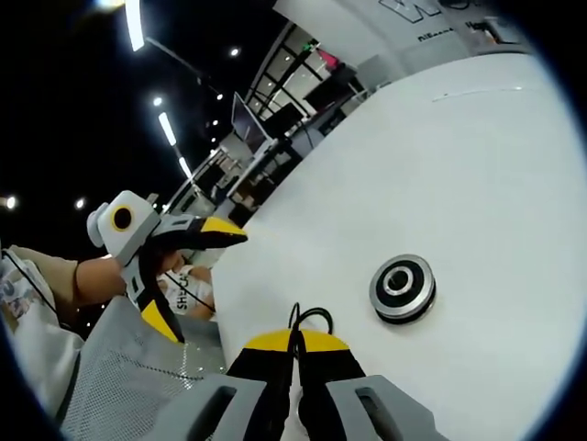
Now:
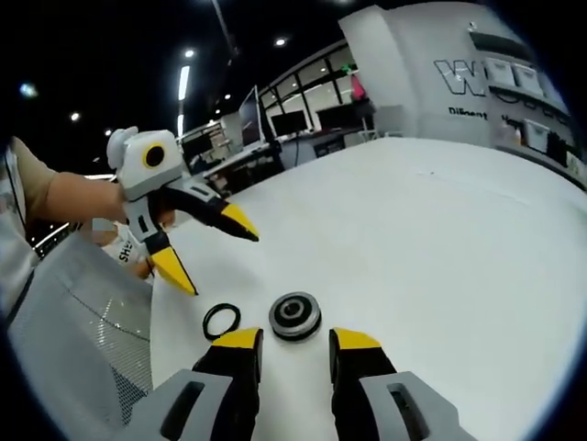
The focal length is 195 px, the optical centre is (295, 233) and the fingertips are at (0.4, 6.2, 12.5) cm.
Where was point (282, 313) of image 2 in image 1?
[387, 289]
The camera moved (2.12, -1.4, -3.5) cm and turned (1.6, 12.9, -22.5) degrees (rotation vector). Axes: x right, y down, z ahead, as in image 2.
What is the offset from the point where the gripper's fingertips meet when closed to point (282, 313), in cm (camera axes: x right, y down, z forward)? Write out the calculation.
Match in image 1: (387, 289)
Lens distortion: too large to triangulate
Estimated depth ≈ 14.5 cm
Right of the camera ≈ -1.0 cm
Down from the camera ≈ 6.3 cm
Offset = (right, down, depth) - fingertips = (-1.0, 6.3, 14.5) - (0.4, 6.2, 12.5) = (-1.4, 0.1, 2.0) cm
Would closing now pinch that exact spot? no
